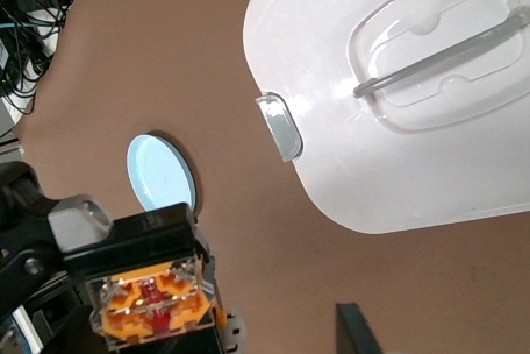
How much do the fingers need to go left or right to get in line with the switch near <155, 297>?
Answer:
Left by 1.2 centimetres.
